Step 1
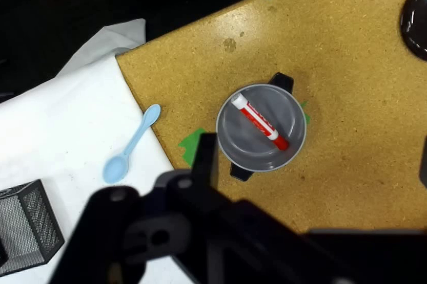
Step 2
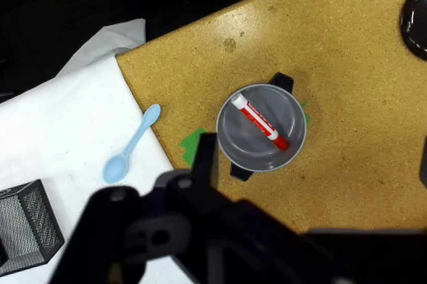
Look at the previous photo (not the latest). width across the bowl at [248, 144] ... 13.3 centimeters
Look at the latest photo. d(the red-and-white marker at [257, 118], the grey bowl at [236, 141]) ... 7.0 centimeters
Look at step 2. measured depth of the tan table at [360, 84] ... 57.0 centimeters
